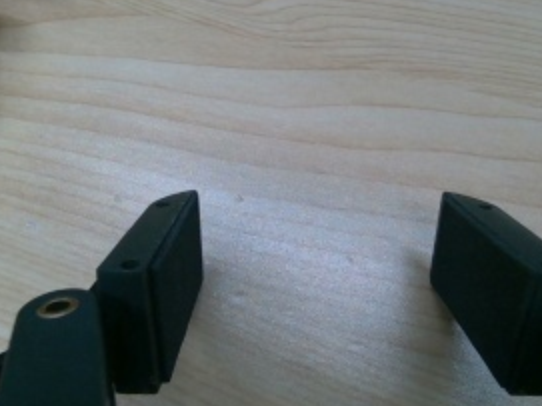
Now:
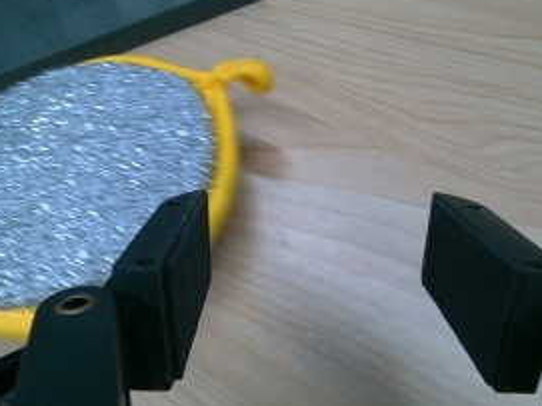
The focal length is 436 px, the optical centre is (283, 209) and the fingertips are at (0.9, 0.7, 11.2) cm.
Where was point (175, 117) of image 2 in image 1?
out of view
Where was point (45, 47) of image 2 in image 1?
out of view
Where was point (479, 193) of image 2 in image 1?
[246, 46]
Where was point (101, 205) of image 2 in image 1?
out of view
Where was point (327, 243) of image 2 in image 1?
[75, 108]
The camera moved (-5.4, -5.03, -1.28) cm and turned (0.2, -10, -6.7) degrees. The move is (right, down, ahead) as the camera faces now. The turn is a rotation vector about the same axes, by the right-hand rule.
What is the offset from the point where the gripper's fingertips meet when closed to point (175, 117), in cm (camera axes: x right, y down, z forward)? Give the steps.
Match in image 1: out of view, so can't triangulate
Depth ~ 15.5 cm
Right of the camera = (x - centre x) * depth / focal length = (175 - 283) * 15.5 / 436 = -3.8 cm
Down from the camera = (y - centre y) * depth / focal length = (117 - 209) * 15.5 / 436 = -3.3 cm
From the fingertips = (right, down, depth) - fingertips = (-3.8, -3.3, 15.5) - (0.9, 0.7, 11.2) = (-4.7, -4.0, 4.3) cm
If I closed now, would that point be between the fingertips? no
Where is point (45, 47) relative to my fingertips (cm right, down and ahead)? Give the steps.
Match in image 1: out of view, so can't triangulate
Depth ~ 21.4 cm
Right of the camera ~ -11.8 cm
Down from the camera ~ -8.1 cm
From the fingertips = (right, down, depth) - fingertips = (-11.8, -8.1, 21.4) - (0.9, 0.7, 11.2) = (-12.7, -8.8, 10.2) cm
If I closed now, would that point be between the fingertips? no
